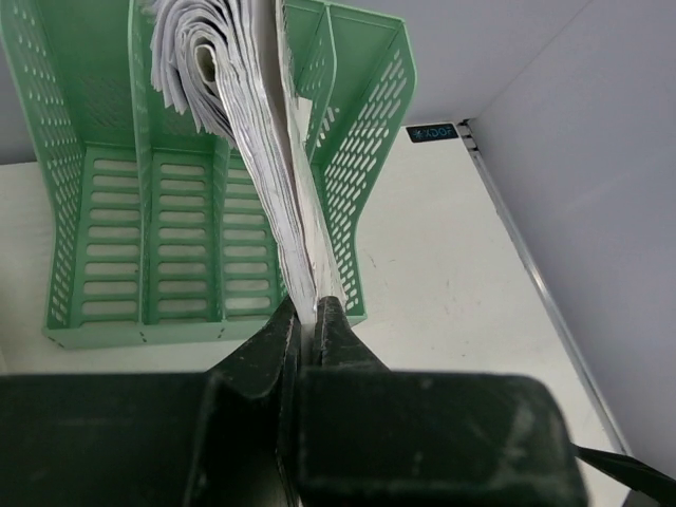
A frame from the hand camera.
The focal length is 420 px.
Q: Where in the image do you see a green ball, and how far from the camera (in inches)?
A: This image doesn't seem to have a green ball in it.
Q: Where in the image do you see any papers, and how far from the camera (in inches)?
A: <238, 127>, 4.5 in
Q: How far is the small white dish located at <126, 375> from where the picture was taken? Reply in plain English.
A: The camera can't see the small white dish from here.
